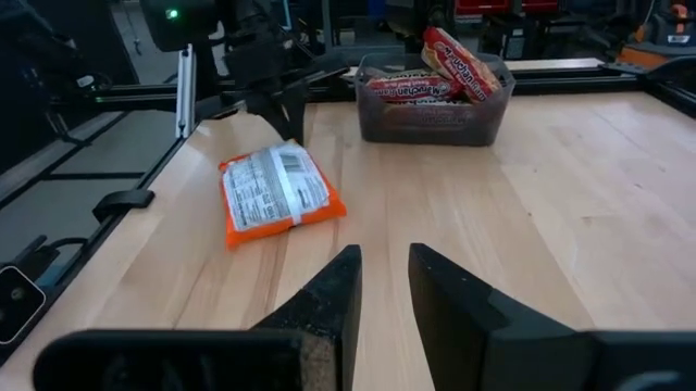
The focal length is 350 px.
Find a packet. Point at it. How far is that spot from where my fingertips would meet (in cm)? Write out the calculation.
Where the fingertips would meet: pixel (383, 256), depth ≈ 10.9 cm
Packet: pixel (274, 193), depth ≈ 34.3 cm
Forward = object depth - fingertip depth = 34.3 - 10.9 = 23.4 cm
Right of the fingertips ≈ -8.4 cm
Down from the fingertips ≈ -2.2 cm
Straight-line distance = √(forward² + right² + down²) = √(23.4² + (-8.4)² + (-2.2)²) = 25.0 cm
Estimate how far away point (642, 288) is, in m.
0.267
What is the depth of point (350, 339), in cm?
7.5
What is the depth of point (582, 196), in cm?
35.8
